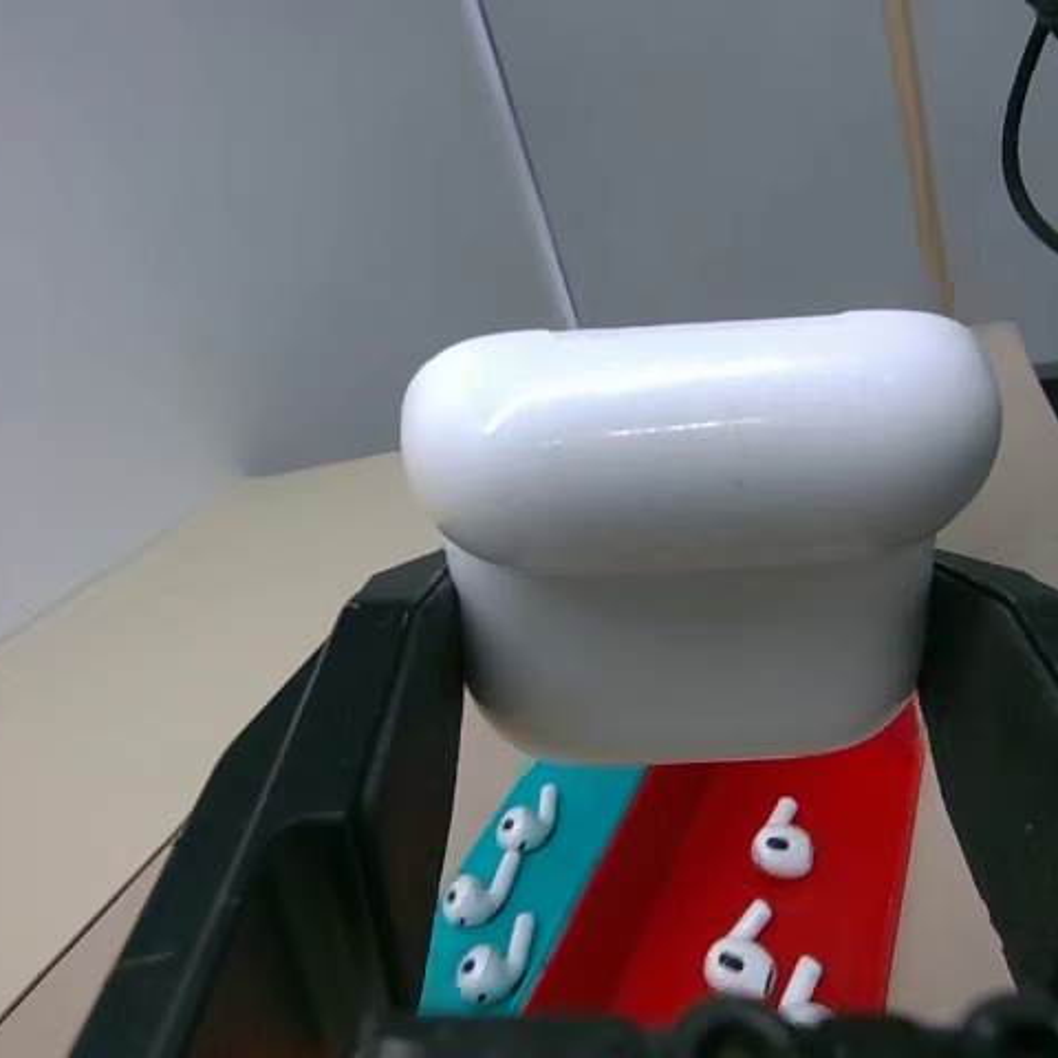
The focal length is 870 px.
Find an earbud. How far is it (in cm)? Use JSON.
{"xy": [781, 847], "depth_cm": 25.2}
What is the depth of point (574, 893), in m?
0.26
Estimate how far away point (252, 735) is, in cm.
6.7
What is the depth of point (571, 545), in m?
0.07
